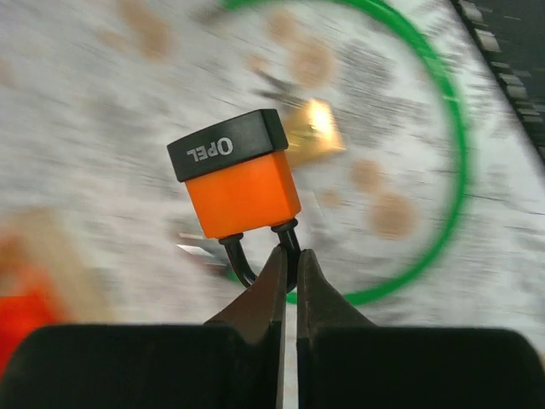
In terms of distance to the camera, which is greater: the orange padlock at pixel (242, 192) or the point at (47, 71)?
The point at (47, 71)
